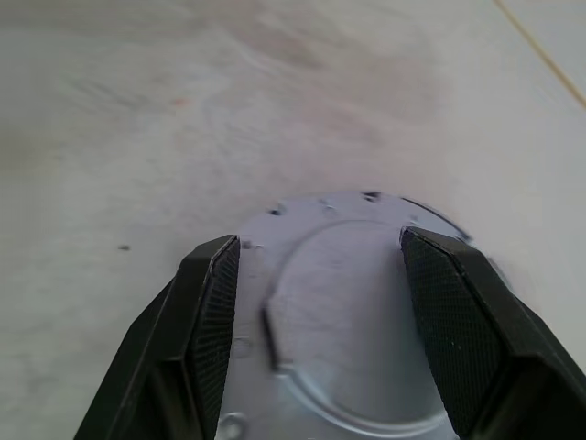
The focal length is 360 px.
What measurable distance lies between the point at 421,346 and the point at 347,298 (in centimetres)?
2.2

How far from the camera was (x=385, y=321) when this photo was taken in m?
0.092

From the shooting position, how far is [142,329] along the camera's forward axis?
0.063m

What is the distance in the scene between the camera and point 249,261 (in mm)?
102

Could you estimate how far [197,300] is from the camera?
0.217 feet

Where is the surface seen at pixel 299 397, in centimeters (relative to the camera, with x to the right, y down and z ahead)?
(0.3, 3.9, 7.9)

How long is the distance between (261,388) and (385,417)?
1.09 inches

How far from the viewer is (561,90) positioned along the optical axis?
23.2 centimetres

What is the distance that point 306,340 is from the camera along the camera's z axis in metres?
0.085

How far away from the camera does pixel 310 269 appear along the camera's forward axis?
0.315 ft

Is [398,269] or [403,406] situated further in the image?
[398,269]

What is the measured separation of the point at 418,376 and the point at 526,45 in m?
0.281

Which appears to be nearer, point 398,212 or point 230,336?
point 230,336

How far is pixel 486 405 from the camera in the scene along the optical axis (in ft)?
0.202

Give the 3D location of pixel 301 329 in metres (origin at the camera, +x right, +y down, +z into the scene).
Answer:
(0.003, 0.026, 0.086)

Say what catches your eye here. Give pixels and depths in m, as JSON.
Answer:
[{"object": "plain silvery-grey lid", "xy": [339, 303], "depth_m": 0.092}]

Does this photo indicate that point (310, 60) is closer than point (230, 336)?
No

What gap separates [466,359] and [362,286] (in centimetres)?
3.4
